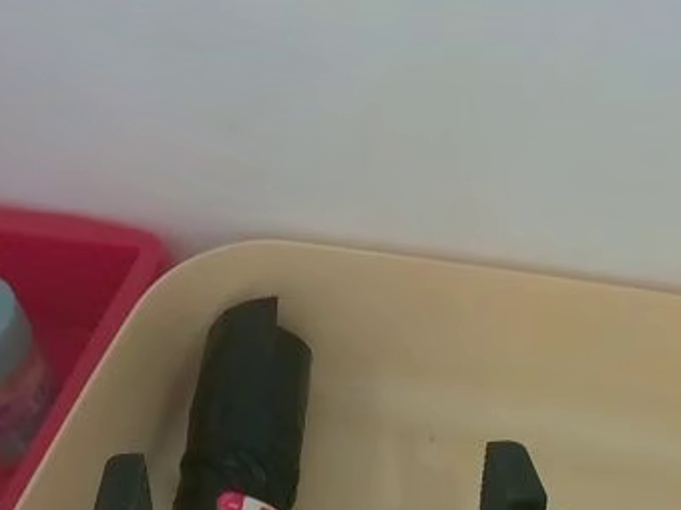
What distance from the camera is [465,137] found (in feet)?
0.934

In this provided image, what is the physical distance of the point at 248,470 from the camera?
11.34 inches

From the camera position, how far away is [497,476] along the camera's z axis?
0.550 ft

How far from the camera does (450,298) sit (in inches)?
12.65

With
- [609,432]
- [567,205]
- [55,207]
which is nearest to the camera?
[567,205]

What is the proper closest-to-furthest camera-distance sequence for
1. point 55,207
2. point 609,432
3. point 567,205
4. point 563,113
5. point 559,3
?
point 559,3, point 563,113, point 567,205, point 609,432, point 55,207

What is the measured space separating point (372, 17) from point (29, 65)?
0.151m

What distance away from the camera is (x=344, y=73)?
281 mm

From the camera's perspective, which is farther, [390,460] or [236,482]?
[390,460]

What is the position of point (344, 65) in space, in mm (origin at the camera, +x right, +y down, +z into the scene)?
(1, -65, 279)

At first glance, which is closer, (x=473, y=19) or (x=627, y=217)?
(x=473, y=19)

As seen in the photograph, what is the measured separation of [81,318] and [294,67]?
174mm

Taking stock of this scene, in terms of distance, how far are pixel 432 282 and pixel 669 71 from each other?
0.115m

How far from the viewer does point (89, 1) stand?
0.960 ft

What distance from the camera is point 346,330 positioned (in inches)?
13.62

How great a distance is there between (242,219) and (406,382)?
10.3 cm

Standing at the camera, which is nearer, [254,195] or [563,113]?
[563,113]

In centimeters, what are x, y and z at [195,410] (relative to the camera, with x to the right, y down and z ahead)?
(-5.9, 6.3, 31.2)

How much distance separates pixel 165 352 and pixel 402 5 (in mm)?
163

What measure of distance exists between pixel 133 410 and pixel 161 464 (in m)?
0.035

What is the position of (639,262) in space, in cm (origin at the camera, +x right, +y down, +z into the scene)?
(11.0, 0.3, 29.9)

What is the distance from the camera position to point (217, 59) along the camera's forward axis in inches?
11.55

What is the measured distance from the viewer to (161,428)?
0.327m
